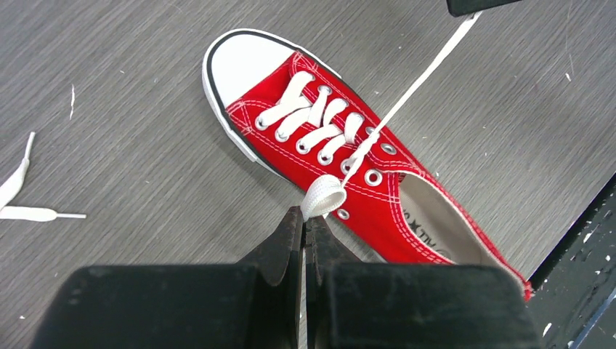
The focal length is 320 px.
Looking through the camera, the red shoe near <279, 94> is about 21.3 cm away.
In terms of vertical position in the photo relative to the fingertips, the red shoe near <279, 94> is further up.
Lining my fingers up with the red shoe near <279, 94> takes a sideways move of 1.6 cm to the left.
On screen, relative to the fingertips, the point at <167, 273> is lower.
